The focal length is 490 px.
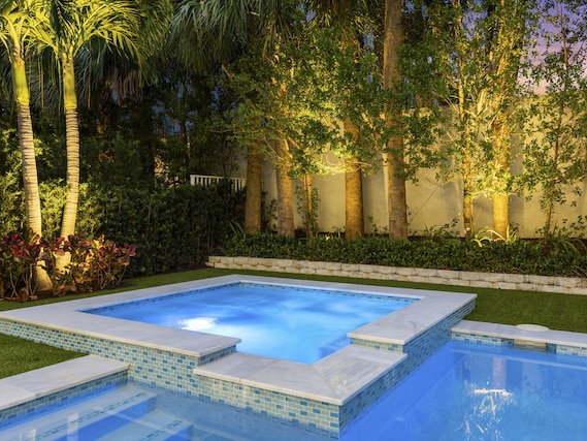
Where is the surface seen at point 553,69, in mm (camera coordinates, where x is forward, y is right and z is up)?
(9286, 5007, 2901)

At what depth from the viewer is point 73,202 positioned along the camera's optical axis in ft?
28.5

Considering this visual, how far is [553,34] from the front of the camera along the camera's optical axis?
9818 millimetres

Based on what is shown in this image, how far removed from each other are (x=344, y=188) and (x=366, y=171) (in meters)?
2.84

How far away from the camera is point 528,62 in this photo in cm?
938

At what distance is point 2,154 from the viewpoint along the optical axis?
948 cm

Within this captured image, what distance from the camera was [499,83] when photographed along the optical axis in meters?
9.38

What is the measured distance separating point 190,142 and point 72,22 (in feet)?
22.0

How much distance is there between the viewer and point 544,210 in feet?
35.2

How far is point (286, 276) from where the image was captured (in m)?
10.5

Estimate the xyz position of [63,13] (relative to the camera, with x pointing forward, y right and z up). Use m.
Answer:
(6.85, -3.19, 2.86)

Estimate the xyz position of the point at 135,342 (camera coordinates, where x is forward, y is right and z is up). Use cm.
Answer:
(473, -151, -117)

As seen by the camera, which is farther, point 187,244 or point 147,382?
point 187,244

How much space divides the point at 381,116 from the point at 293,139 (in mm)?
2056

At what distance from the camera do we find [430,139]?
31.6 ft

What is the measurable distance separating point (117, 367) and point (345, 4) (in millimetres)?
8501

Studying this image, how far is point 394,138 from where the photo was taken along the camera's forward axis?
9.96 metres

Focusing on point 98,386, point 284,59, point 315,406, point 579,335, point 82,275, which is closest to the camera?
point 315,406

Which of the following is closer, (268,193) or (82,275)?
(82,275)

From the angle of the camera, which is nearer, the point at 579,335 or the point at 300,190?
the point at 579,335

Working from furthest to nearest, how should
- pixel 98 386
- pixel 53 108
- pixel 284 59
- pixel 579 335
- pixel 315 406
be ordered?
pixel 53 108 > pixel 284 59 > pixel 579 335 > pixel 98 386 > pixel 315 406

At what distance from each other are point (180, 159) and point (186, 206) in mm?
2756

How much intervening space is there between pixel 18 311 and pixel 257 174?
298 inches
